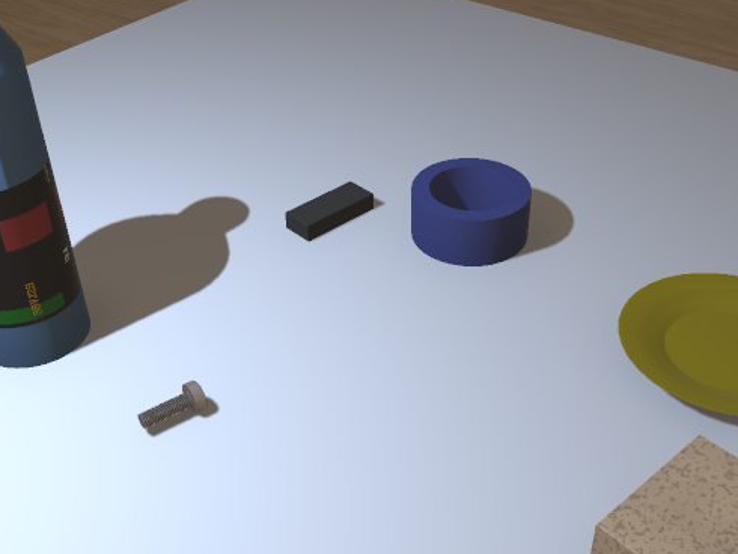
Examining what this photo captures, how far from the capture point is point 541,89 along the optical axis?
1.138m

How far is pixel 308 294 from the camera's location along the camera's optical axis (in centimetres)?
83.2

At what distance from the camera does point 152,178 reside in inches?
39.05

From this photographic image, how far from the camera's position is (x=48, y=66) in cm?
120.9

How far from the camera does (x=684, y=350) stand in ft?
2.485

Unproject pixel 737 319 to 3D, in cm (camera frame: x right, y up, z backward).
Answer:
(29.9, -3.5, -78.6)

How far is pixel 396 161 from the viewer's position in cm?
101.0

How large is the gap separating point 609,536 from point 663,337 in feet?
0.834

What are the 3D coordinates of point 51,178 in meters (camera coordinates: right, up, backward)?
(-0.229, 0.071, -0.719)

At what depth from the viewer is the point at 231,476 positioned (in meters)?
0.669

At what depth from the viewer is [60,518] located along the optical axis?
644 mm

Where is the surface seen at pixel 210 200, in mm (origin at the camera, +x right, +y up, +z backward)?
(-153, 73, -955)

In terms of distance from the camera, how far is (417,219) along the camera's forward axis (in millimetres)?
867
